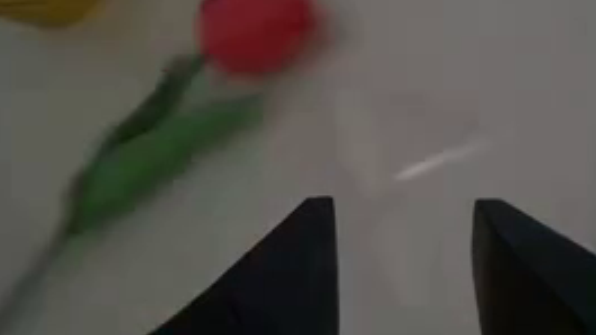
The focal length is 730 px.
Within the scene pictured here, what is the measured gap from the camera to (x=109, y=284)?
1.037 feet

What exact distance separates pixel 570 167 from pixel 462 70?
5.1 cm

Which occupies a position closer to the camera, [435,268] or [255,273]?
[255,273]

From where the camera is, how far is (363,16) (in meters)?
0.279

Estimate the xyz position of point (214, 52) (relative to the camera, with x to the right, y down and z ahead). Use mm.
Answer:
(-30, -42, 269)

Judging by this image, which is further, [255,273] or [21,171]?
[21,171]

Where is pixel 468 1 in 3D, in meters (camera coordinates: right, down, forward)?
(0.063, -0.061, 0.262)

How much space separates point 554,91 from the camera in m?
0.247

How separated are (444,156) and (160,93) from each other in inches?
4.82

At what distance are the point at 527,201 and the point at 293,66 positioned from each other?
0.104m

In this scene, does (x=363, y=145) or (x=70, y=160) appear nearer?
(x=363, y=145)

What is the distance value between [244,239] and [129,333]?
0.064m

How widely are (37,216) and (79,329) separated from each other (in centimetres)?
5.4

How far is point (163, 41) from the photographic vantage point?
1.037 feet

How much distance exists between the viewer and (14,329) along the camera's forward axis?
0.335 m

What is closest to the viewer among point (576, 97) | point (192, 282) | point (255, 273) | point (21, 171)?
point (255, 273)

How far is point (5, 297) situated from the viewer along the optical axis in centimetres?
33.8

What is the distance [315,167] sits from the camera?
0.281 meters

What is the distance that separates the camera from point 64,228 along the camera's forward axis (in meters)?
0.328

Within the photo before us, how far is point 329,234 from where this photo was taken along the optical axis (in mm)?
91

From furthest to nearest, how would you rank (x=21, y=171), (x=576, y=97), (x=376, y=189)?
(x=21, y=171) → (x=376, y=189) → (x=576, y=97)

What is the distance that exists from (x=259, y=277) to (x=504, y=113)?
0.193 metres

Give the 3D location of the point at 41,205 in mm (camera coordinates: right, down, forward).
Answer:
(-113, 16, 334)
